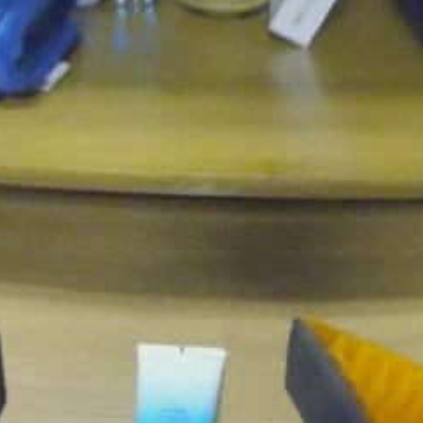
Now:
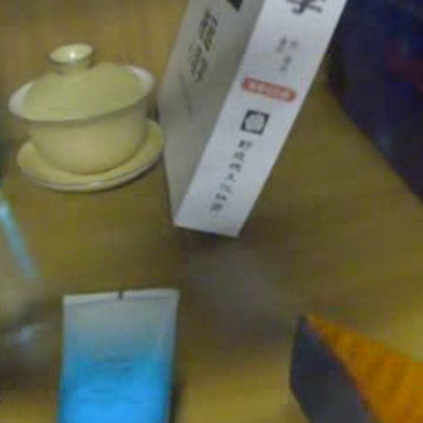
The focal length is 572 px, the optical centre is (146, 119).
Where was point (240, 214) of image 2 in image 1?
[311, 28]
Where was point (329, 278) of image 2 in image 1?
[353, 71]
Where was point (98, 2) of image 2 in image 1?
out of view
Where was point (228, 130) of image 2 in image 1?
out of view
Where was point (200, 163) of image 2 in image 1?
out of view
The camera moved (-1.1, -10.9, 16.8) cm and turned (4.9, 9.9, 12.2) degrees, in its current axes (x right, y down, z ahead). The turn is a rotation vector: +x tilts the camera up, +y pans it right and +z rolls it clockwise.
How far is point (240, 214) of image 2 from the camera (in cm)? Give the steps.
Same point in image 1: (311, 28)
Lens distortion: too large to triangulate
Estimated depth ≈ 26.7 cm
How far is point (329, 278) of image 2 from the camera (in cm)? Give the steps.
Same point in image 1: (353, 71)
Lens distortion: too large to triangulate
Estimated depth ≈ 23.5 cm
